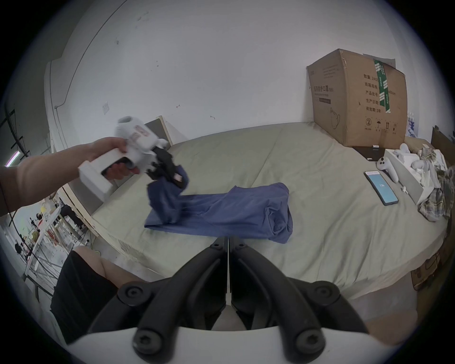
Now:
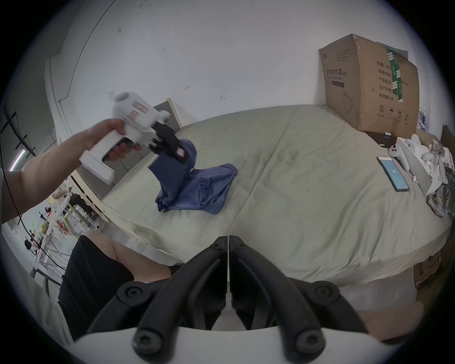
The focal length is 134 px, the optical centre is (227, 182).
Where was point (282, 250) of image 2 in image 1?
hidden
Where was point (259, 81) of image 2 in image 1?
[248, 100]
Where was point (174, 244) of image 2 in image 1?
[160, 265]
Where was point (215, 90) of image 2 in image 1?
[205, 109]
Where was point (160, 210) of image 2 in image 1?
[147, 230]
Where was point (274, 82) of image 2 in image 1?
[263, 101]
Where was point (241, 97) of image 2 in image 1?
[230, 116]
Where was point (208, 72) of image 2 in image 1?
[199, 91]
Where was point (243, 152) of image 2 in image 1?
[229, 174]
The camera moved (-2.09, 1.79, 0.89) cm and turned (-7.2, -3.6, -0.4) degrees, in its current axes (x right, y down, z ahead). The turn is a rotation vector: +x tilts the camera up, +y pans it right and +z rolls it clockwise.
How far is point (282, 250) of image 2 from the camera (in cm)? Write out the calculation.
In image 1: hidden, so can't triangulate
Estimated depth ≈ 21.2 cm
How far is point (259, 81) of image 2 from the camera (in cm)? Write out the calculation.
In image 1: (248, 100)
Lens distortion: too large to triangulate
Estimated depth ≈ 91.6 cm
